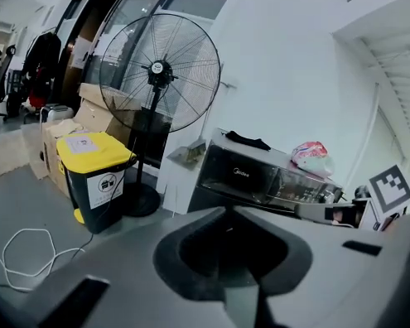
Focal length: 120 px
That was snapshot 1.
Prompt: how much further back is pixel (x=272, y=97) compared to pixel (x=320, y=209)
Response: 733 mm.

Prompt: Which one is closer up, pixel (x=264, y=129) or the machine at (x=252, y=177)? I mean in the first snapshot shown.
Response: The machine at (x=252, y=177).

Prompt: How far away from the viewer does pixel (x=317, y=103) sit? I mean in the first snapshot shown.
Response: 824 mm.

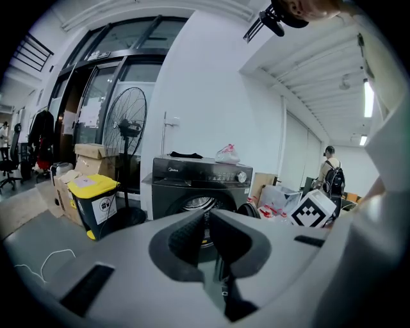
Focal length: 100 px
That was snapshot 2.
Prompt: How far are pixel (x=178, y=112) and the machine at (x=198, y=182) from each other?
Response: 1008 mm.

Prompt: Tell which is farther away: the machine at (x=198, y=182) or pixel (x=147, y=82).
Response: Pixel (x=147, y=82).

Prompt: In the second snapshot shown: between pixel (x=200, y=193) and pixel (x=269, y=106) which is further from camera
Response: Pixel (x=269, y=106).

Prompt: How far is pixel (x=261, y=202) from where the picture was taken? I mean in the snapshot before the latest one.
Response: 362 mm.

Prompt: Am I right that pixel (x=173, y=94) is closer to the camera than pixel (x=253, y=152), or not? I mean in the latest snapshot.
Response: Yes.

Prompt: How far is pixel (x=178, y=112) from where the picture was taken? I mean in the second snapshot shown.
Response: 1105 mm.

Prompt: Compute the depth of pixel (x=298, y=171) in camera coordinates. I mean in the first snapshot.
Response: 338 mm.

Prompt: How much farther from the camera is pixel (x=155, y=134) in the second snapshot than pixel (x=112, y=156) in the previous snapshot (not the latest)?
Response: 438 mm.

